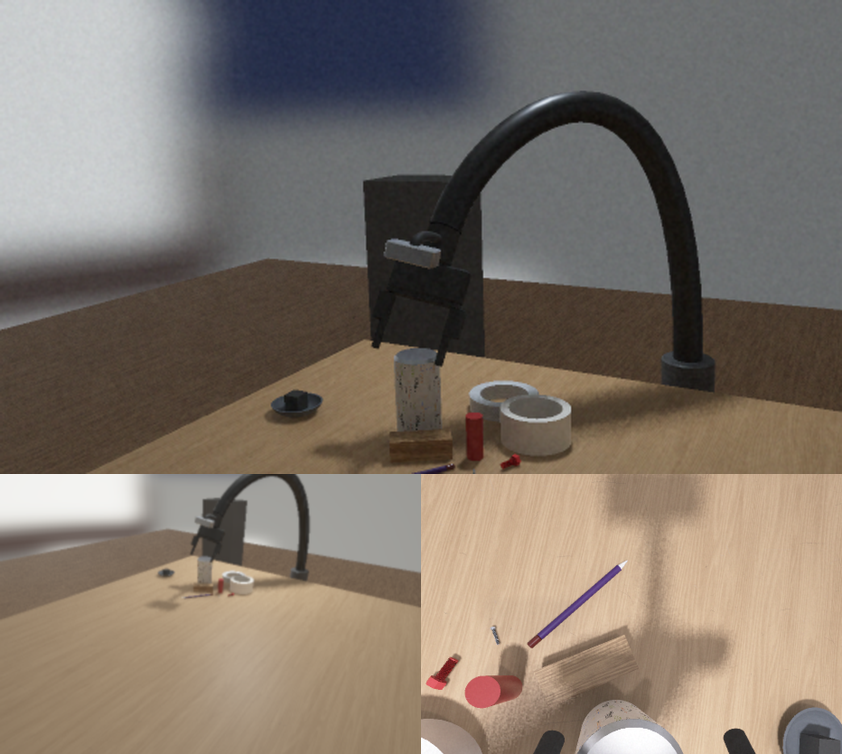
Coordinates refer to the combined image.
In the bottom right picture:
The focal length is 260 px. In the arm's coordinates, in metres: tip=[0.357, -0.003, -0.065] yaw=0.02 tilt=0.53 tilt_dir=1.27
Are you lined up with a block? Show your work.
Block: at (585, 670)
Where the gripper would land: (642, 735)
Error right in the picture ≈ -0.034 m
Error up in the picture ≈ 0.038 m
Picture right, in the arm's axes = (cos(yaw), sin(yaw)) = (cos(0.02), sin(0.02)) = (1.000, 0.020)
Picture up, in the arm's axes = (-sin(yaw), cos(yaw)) = (-0.020, 1.000)
Move = error right × picture right + error up × picture up = -0.034 × (1.000, 0.020) + 0.038 × (-0.020, 1.000) = (-0.035, 0.037) m
Goal = tip + move = (0.357, -0.003) + (-0.035, 0.037) = (0.322, 0.034) m
Distance to move = √((-0.035)² + 0.037²) = 0.051 m
Lined up (within 0.02 m)? 0.051 ≥ 0.02, so no
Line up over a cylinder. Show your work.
Cylinder: at (492, 690)
Where the gripper would land: (642, 735)
Error right in the picture ≈ -0.099 m
Error up in the picture ≈ 0.023 m
Picture right, in the arm's axes = (cos(yaw), sin(yaw)) = (cos(0.02), sin(0.02)) = (1.000, 0.020)
Picture up, in the arm's axes = (-sin(yaw), cos(yaw)) = (-0.020, 1.000)
Move = error right × picture right + error up × picture up = -0.099 × (1.000, 0.020) + 0.023 × (-0.020, 1.000) = (-0.099, 0.021) m
Goal = tip + move = (0.357, -0.003) + (-0.099, 0.021) = (0.258, 0.018) m
Distance to move = √((-0.099)² + 0.021²) = 0.101 m
Lined up to begin with (within 0.02 m)? 0.101 ≥ 0.02, so no
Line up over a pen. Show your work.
Pen: at (575, 605)
Where the gripper would land: (642, 735)
Error right in the picture ≈ -0.046 m
Error up in the picture ≈ 0.102 m
Picture right, in the arm's axes = (cos(yaw), sin(yaw)) = (cos(0.02), sin(0.02)) = (1.000, 0.020)
Picture up, in the arm's axes = (-sin(yaw), cos(yaw)) = (-0.020, 1.000)
Move = error right × picture right + error up × picture up = -0.046 × (1.000, 0.020) + 0.102 × (-0.020, 1.000) = (-0.048, 0.101) m
Goal = tip + move = (0.357, -0.003) + (-0.048, 0.101) = (0.309, 0.098) m
Distance to move = √((-0.048)² + 0.101²) = 0.112 m
Lined up to begin with (within 0.02 m)? 0.112 ≥ 0.02, so no
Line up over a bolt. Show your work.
Bolt: at (495, 635)
Where the gripper would land: (642, 735)
Error right in the picture ≈ -0.118 m
Error up in the picture ≈ 0.071 m
Picture right, in the arm's axes = (cos(yaw), sin(yaw)) = (cos(0.02), sin(0.02)) = (1.000, 0.020)
Picture up, in the arm's axes = (-sin(yaw), cos(yaw)) = (-0.020, 1.000)
Move = error right × picture right + error up × picture up = -0.118 × (1.000, 0.020) + 0.071 × (-0.020, 1.000) = (-0.119, 0.069) m
Goal = tip + move = (0.357, -0.003) + (-0.119, 0.069) = (0.238, 0.066) m
Distance to move = √((-0.119)² + 0.069²) = 0.138 m
Lined up to begin with (within 0.02 m)? 0.138 ≥ 0.02, so no
